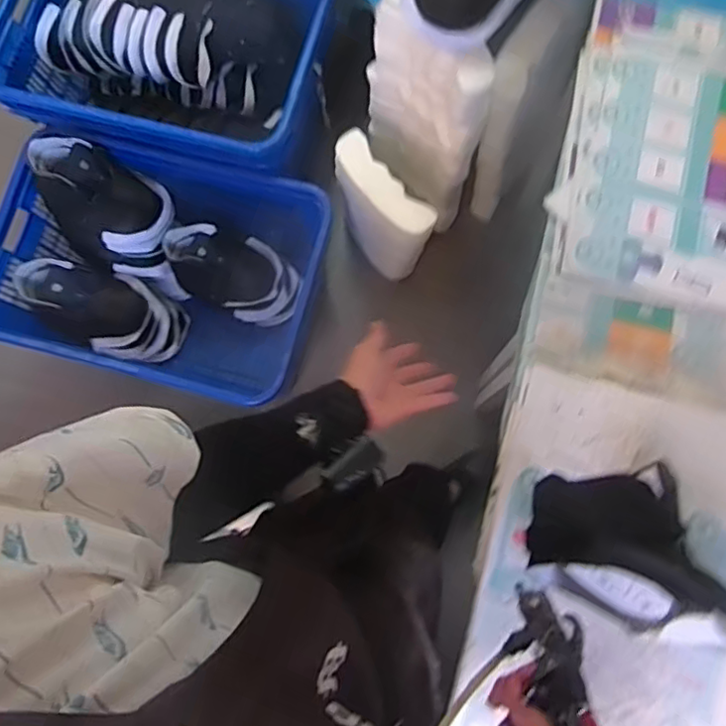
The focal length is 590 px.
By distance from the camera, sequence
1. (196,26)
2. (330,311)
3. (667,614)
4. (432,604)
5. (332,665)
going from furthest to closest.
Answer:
(330,311), (196,26), (432,604), (667,614), (332,665)

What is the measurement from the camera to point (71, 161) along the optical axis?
1.33m

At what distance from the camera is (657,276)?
865mm

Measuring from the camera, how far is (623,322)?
85.8 centimetres

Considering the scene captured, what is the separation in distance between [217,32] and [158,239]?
534 mm

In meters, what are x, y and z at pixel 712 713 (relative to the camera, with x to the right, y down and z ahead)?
(0.462, 0.462, 0.785)

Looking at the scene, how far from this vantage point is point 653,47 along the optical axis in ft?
3.08

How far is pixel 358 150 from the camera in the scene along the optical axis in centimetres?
125.4

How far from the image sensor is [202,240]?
4.968 feet

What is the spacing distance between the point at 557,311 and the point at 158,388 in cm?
82.9

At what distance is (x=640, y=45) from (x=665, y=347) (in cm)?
50.1

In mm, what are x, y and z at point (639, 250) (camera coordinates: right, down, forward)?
(410, -167, 868)

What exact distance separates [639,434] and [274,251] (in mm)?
1107

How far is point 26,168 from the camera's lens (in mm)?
1376

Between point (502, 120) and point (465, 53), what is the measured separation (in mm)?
217

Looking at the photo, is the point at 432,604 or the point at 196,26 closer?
the point at 432,604

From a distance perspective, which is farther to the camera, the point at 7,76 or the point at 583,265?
the point at 7,76

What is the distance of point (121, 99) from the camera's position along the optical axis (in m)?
1.65

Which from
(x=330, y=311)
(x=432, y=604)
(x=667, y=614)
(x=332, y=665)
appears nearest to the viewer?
(x=332, y=665)

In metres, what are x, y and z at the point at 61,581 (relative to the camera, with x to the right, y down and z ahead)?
(-0.130, 0.094, 0.262)

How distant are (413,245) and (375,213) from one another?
11.5 centimetres

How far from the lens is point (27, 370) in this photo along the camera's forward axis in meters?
1.99

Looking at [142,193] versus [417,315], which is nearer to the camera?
[142,193]
